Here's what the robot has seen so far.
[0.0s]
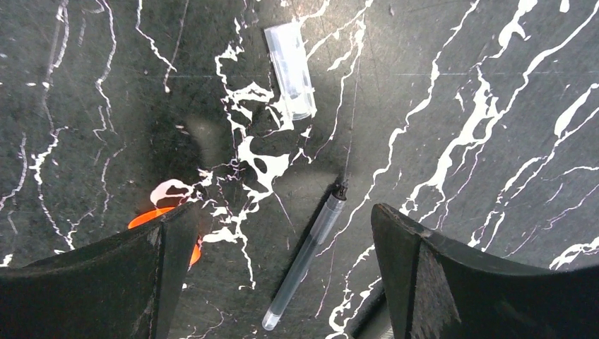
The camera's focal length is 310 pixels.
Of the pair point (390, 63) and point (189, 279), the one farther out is point (189, 279).
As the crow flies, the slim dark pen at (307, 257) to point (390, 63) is twelve centimetres.
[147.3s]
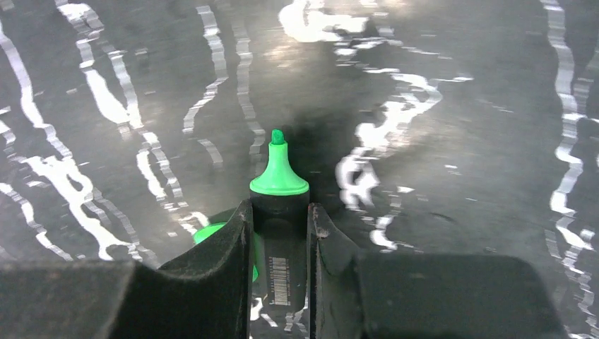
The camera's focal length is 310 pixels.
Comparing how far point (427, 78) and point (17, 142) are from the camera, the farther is point (17, 142).
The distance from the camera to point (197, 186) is sixteen centimetres.
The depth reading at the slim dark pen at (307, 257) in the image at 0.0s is eighteen centimetres.
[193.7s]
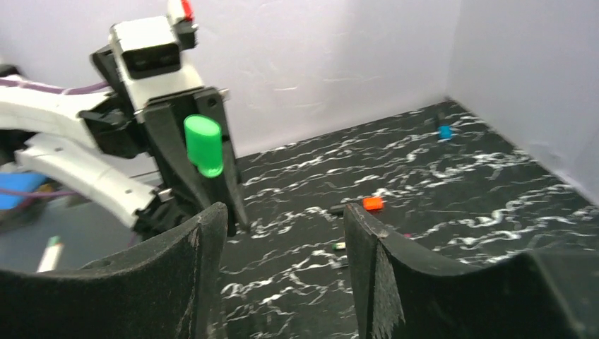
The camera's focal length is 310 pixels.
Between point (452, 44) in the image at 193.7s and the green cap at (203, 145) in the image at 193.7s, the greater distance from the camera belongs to point (452, 44) in the image at 193.7s.
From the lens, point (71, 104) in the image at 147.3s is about fifteen centimetres away.
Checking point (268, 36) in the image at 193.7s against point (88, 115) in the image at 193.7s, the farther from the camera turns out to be point (268, 36) in the image at 193.7s.
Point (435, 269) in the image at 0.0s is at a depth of eight centimetres.
